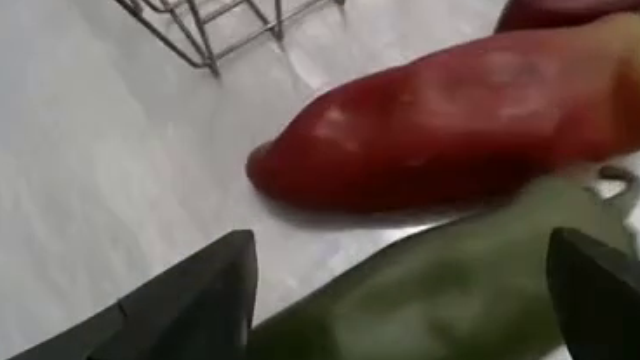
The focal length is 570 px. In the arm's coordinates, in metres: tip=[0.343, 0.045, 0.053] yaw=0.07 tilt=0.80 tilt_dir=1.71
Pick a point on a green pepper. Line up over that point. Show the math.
Green pepper: at (423, 313)
Where the gripper would land: (396, 285)
Error right in the picture ≈ 0.007 m
Error up in the picture ≈ -0.006 m
Picture right, in the arm's axes = (cos(yaw), sin(yaw)) = (cos(0.07), sin(0.07)) = (0.998, 0.070)
Picture up, in the arm's axes = (-sin(yaw), cos(yaw)) = (-0.070, 0.998)
Move = error right × picture right + error up × picture up = 0.007 × (0.998, 0.070) + (-0.006) × (-0.070, 0.998) = (0.007, -0.005) m
Goal = tip + move = (0.343, 0.045) + (0.007, -0.005) = (0.350, 0.040) m
Length of the move = √(0.007² + (-0.005)²) = 0.009 m
Lined up before the move (within 0.02 m)? 0.009 < 0.02, so yes
